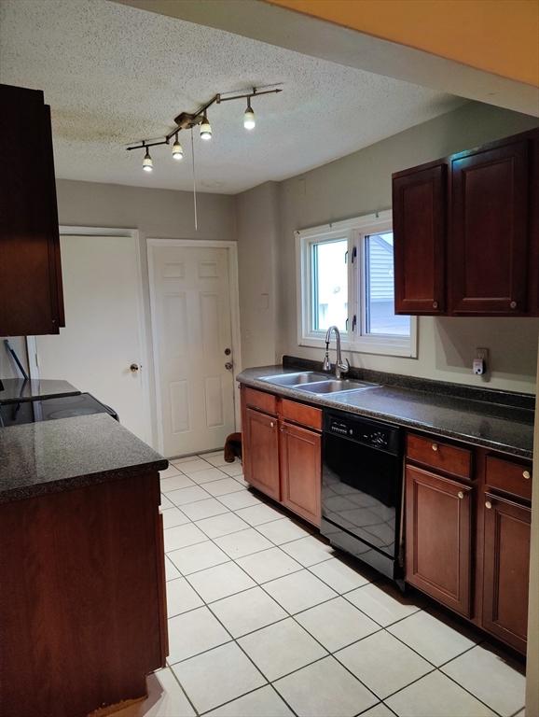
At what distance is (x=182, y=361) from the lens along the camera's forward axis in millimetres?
4551

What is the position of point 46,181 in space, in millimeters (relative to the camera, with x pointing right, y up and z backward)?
(-849, 672, -1837)

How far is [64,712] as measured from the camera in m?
1.64

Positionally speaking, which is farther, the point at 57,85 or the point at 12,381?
the point at 12,381

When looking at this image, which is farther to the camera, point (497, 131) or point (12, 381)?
point (12, 381)

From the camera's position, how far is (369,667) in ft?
6.44

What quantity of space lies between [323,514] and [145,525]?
141cm

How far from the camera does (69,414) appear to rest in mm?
2531

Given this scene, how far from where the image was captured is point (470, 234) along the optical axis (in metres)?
2.20

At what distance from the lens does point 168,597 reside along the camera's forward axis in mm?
2473

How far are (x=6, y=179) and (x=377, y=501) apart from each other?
2.15 m

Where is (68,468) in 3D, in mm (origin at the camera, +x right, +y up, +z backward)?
(-676, -369, -1626)

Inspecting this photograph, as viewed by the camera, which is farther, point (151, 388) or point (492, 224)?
point (151, 388)

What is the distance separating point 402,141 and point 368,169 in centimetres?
32

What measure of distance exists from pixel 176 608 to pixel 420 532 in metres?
1.24

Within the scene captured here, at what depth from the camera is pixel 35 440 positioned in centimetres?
198

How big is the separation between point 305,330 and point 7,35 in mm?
2702

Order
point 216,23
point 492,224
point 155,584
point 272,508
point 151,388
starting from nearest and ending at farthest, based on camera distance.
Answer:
point 216,23 < point 155,584 < point 492,224 < point 272,508 < point 151,388

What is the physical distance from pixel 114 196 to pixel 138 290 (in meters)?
0.80

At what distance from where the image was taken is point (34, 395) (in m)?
2.99

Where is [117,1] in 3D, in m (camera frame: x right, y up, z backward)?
(-0.27, 0.63, -0.85)

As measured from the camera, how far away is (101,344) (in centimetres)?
411

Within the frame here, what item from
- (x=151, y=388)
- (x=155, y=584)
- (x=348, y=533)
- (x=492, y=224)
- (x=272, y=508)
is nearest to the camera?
(x=155, y=584)
